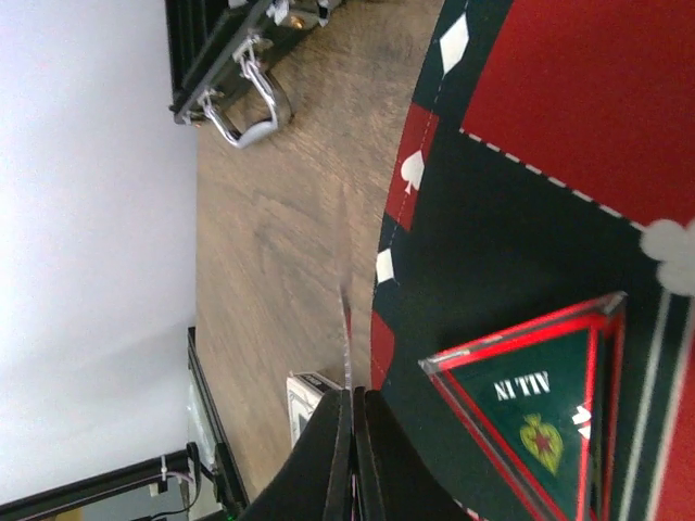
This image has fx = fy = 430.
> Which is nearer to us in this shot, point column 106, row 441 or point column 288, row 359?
point column 288, row 359
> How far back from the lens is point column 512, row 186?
~11.8 cm
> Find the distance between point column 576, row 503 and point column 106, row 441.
~75.3 cm
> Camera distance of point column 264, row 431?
~35.5 cm
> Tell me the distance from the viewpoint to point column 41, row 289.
~51.2 cm
